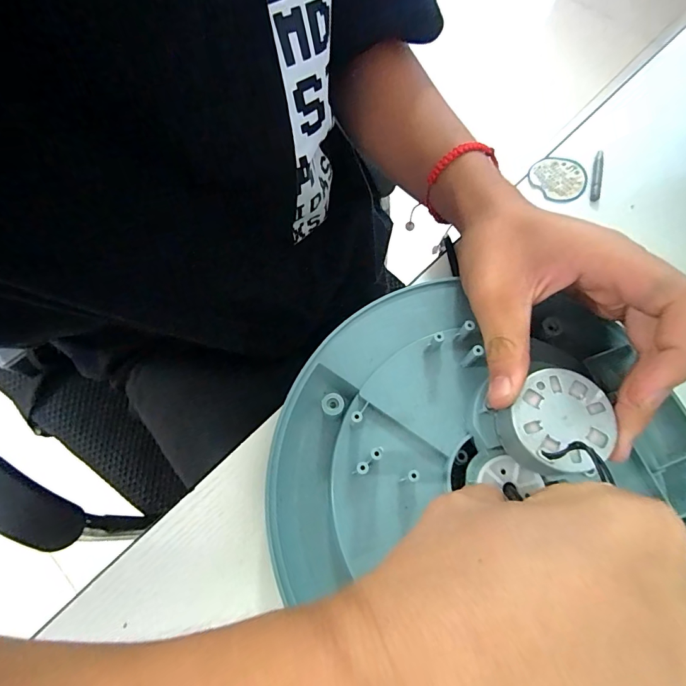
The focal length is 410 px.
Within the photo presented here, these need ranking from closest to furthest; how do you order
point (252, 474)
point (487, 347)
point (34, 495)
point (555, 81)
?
point (487, 347)
point (252, 474)
point (34, 495)
point (555, 81)

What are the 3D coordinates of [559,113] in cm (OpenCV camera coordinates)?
(98.1, -104.1, 185.2)

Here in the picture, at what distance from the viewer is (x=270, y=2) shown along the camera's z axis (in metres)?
0.227

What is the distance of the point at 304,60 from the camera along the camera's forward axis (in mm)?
250

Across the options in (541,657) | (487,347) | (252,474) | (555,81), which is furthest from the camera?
(555,81)

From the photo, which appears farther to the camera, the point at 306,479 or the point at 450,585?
the point at 306,479

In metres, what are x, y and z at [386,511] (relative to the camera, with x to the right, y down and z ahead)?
(0.022, 0.088, 0.213)

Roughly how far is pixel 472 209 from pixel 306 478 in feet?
0.615

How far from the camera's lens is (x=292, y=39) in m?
0.241

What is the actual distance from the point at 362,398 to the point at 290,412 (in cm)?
4.1

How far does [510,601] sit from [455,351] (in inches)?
6.13

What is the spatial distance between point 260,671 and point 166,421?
34.8cm

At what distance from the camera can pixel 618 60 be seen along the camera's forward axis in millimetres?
1576

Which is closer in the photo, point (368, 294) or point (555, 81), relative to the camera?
point (368, 294)

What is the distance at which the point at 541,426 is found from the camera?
0.627ft

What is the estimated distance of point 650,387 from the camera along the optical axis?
0.163 m

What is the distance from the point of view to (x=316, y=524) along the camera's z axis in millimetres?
221

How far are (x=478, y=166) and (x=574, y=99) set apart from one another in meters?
2.009

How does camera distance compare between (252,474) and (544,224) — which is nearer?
(544,224)

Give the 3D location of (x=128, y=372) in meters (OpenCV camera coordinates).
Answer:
(-0.217, 0.030, 0.413)

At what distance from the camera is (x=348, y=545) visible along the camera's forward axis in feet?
0.680

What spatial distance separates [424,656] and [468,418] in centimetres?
14.7

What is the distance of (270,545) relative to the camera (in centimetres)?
20.4
